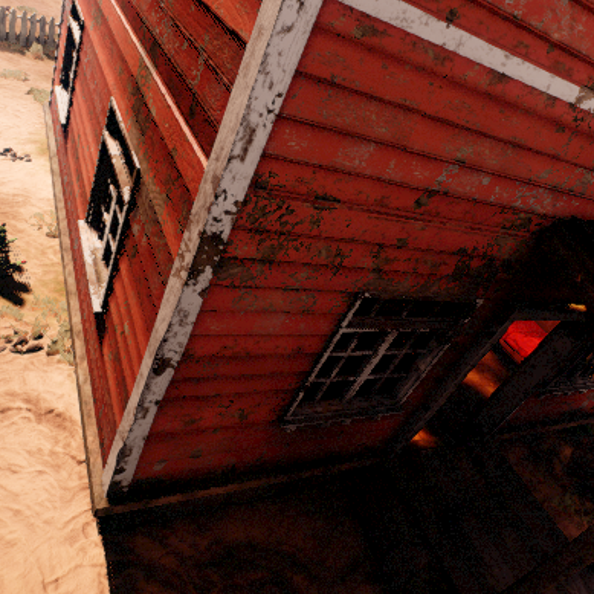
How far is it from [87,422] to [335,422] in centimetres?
233

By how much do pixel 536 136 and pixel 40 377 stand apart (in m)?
5.62

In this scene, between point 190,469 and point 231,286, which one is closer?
point 231,286

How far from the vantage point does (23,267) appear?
691cm

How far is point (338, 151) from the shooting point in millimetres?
2629

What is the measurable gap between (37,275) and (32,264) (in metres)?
0.25

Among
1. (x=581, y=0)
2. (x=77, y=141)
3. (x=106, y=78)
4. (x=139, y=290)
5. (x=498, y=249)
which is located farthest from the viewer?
(x=77, y=141)

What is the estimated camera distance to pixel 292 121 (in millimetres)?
2395

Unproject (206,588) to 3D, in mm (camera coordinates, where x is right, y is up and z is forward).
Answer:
(-877, -2777, 4788)

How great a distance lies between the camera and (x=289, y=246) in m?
2.97

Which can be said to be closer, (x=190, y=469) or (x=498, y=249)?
(x=498, y=249)

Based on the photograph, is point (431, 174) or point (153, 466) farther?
point (153, 466)

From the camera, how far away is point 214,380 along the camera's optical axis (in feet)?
11.8

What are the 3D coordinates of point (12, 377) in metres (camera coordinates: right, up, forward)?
(-3.30, -0.92, 5.55)

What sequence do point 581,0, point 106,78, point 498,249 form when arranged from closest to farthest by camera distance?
point 581,0, point 498,249, point 106,78

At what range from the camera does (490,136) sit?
119 inches

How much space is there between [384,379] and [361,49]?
3.20 metres

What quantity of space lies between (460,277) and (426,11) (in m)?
2.21

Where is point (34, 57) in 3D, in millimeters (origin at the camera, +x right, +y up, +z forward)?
(-6954, 6357, 12247)

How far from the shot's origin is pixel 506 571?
5251mm

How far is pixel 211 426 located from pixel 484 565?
10.9 ft

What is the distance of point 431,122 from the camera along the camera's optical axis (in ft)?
9.10

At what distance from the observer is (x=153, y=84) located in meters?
3.44
